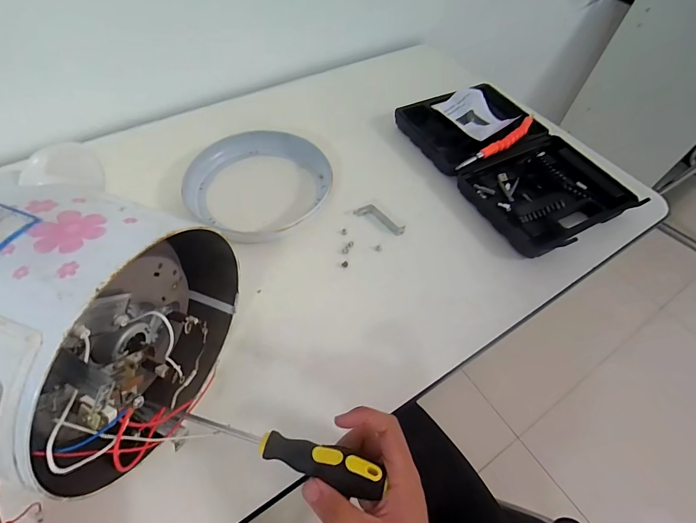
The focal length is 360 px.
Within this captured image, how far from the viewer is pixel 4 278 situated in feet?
0.652

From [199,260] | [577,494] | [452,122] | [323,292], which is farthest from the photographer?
[577,494]

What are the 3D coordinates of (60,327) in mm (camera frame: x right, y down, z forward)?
(-150, 34, 187)

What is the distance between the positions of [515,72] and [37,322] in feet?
4.226

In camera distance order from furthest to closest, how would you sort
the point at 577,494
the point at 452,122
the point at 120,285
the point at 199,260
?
the point at 577,494, the point at 452,122, the point at 199,260, the point at 120,285

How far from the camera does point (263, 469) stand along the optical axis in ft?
1.092

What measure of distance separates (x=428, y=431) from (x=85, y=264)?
54.9 cm

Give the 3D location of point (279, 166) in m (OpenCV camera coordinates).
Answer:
(-0.106, -0.146, 0.555)

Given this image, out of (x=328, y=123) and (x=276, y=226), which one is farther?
(x=328, y=123)

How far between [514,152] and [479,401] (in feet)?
2.533

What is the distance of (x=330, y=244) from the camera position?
1.552ft

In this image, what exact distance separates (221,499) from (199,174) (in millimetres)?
414

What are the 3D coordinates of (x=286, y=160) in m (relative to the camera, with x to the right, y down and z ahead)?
(-0.096, -0.160, 0.566)

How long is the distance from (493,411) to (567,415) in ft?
0.725

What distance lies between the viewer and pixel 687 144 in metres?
0.937

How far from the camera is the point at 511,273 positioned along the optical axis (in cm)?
46.9

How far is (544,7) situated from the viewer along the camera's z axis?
0.973m

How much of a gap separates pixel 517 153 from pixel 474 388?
747 mm

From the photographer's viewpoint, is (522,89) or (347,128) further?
(522,89)

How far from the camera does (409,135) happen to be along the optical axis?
587 millimetres

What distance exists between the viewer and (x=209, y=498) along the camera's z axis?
322mm

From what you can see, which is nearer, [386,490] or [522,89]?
[386,490]

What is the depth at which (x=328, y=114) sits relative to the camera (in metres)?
0.623
